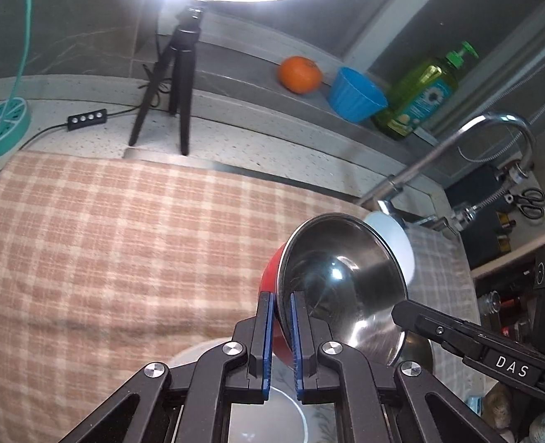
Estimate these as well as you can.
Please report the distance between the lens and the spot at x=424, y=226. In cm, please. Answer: 53.6 cm
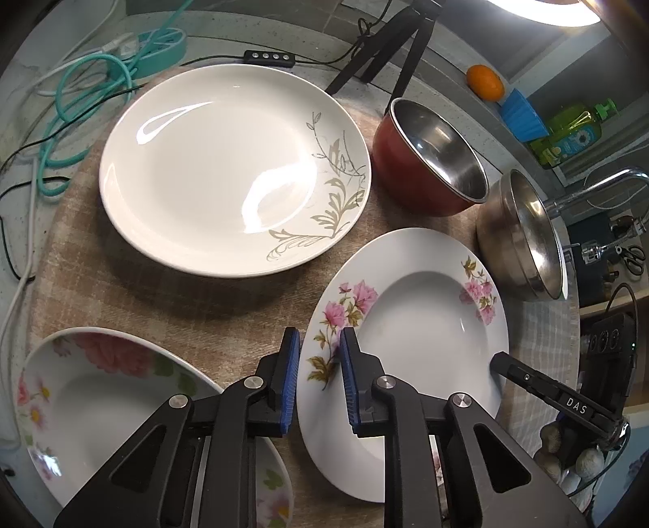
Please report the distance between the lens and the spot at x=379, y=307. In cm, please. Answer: 15.3 cm
